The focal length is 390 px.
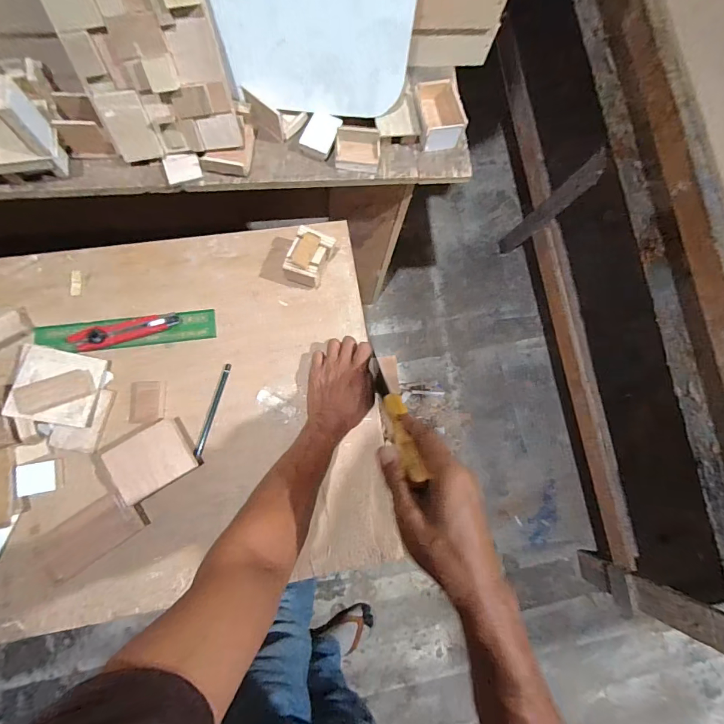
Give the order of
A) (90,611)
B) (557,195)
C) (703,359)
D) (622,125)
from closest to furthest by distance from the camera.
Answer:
(90,611) < (703,359) < (622,125) < (557,195)

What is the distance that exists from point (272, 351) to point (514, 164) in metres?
1.49

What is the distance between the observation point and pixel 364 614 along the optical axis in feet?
3.92

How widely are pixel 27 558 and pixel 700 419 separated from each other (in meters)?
1.23

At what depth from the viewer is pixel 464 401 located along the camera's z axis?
54.83 inches

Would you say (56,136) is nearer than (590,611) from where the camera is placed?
Yes

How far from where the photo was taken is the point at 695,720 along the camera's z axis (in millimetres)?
1264

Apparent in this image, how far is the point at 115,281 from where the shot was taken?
59.3 centimetres

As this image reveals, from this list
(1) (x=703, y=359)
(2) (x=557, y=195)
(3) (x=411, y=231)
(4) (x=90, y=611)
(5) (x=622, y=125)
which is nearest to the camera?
(4) (x=90, y=611)

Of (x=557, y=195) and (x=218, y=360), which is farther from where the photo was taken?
(x=557, y=195)

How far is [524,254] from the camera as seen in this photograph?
4.967 ft

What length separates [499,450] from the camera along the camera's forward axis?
1384 mm

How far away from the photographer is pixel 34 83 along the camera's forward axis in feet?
1.70

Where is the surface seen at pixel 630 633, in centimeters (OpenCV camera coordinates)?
(89.0, 90.2, 128.9)

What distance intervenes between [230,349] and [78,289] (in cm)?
24.0

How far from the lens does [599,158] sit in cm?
108.7

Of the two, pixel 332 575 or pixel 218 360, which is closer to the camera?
pixel 218 360

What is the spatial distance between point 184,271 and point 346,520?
451 millimetres

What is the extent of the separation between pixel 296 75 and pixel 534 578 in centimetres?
151.4

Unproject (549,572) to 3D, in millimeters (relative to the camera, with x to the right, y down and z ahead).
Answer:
(631, 709, 1306)

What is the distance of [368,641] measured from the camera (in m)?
1.23

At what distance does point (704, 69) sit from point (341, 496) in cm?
115.4

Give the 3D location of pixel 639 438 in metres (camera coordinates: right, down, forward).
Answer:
(1.053, 0.289, 1.472)
